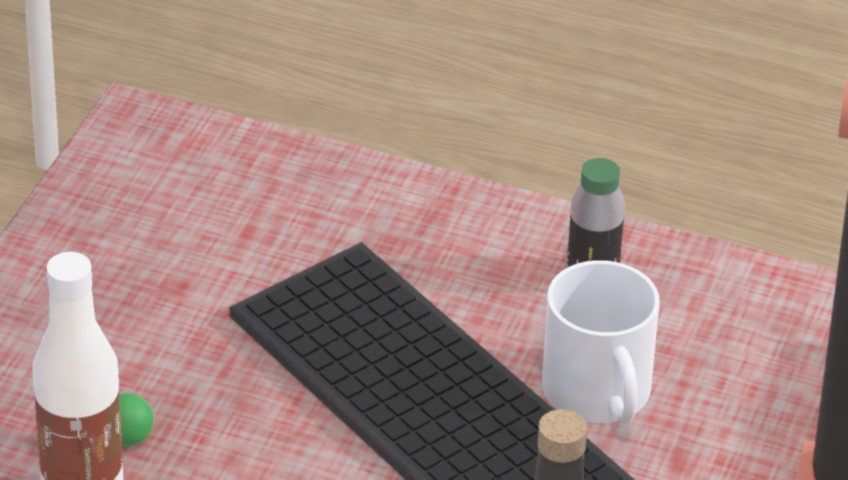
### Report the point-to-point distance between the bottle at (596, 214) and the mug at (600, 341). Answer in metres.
Around 0.15 metres.

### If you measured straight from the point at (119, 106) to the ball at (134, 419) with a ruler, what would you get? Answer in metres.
Looks like 0.41 metres.

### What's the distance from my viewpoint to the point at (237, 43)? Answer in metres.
The point at (237, 43) sits about 4.11 metres away.

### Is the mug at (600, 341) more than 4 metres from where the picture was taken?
No

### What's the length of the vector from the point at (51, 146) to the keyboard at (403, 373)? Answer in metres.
Around 1.47 metres.

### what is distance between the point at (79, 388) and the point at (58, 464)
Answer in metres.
Estimated: 0.08 metres.

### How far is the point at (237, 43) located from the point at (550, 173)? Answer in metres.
Somewhere around 0.45 metres.

